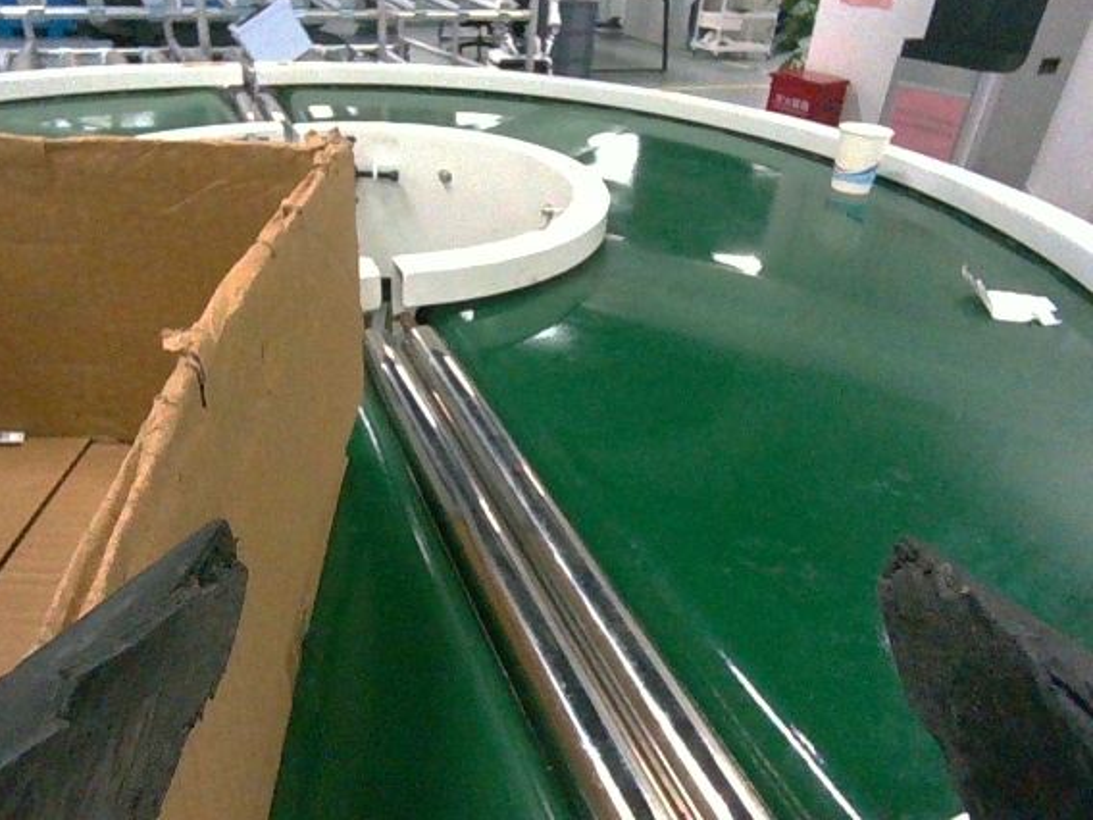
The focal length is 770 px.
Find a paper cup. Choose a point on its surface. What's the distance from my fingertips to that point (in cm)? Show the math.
Where the fingertips would meet: pixel (559, 550), depth ≈ 10.1 cm
Paper cup: pixel (855, 156), depth ≈ 106.5 cm
Ahead = object depth - fingertip depth = 106.5 - 10.1 = 96.4 cm
Right of the fingertips ≈ 50.0 cm
Down from the fingertips ≈ -33.0 cm
Total distance = sqrt(ahead^2 + right^2 + down^2) = sqrt(96.4^2 + 50.0^2 + (-33.0)^2) = 113.5 cm
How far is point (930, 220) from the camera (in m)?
0.994
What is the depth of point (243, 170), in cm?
37.4
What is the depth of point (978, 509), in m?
0.485
